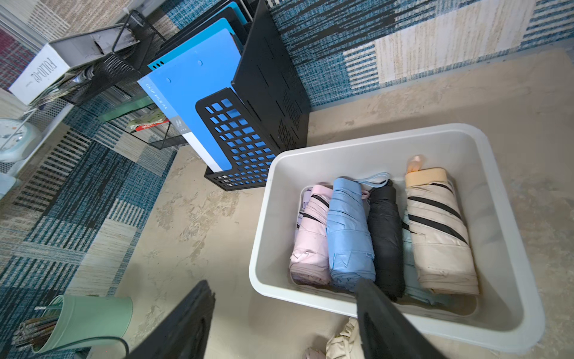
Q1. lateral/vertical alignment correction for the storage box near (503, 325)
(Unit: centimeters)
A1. right 19.1 centimetres, down 9.8 centimetres

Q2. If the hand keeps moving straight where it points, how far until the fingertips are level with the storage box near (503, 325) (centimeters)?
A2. 4.2 centimetres

